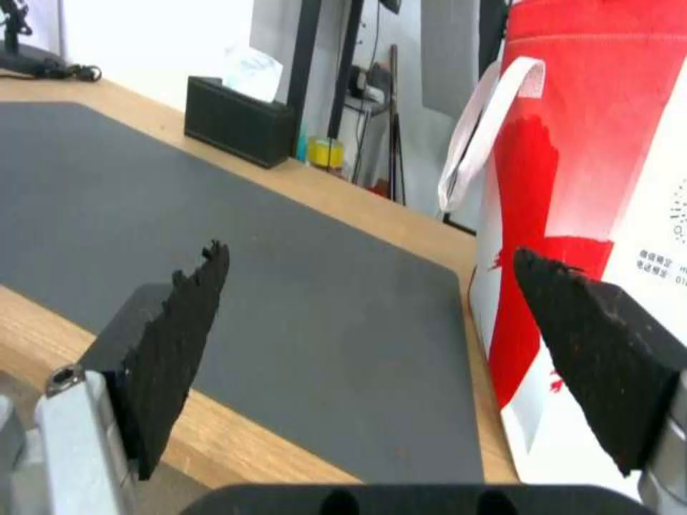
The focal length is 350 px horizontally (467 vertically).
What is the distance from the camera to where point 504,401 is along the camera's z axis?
329mm

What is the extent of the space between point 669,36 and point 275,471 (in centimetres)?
34.4

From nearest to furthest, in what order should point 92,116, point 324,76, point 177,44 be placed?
point 92,116 < point 177,44 < point 324,76

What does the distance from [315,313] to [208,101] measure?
20.74 inches

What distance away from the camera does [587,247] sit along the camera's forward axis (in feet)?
0.85

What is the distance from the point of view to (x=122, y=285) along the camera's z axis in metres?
0.34

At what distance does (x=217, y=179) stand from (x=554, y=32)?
1.658ft

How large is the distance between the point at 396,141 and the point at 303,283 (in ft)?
8.56

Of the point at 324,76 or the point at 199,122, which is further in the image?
the point at 324,76

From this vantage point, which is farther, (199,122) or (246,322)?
(199,122)

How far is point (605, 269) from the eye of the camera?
0.25 m

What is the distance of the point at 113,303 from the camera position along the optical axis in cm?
32.6

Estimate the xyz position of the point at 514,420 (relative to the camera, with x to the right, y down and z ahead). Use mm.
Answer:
(156, 111, 313)

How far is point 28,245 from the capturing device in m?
0.35

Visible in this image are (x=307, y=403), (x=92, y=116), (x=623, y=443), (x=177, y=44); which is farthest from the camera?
(x=177, y=44)

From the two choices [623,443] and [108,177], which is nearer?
[623,443]

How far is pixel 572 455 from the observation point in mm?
279

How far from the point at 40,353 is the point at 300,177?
0.55m

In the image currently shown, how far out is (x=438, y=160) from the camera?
2952 mm

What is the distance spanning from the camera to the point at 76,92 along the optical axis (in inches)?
29.65

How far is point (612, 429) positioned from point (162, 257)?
1.360 feet

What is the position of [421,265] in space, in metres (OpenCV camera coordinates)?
(0.135, 0.010, 0.599)

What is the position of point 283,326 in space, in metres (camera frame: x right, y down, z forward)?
(-0.065, 0.056, 0.376)
